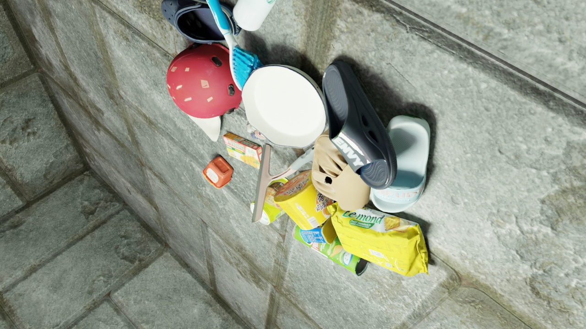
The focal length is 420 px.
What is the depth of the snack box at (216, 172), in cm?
147.0
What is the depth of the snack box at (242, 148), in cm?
129.1
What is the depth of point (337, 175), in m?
0.884
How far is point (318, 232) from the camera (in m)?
1.101
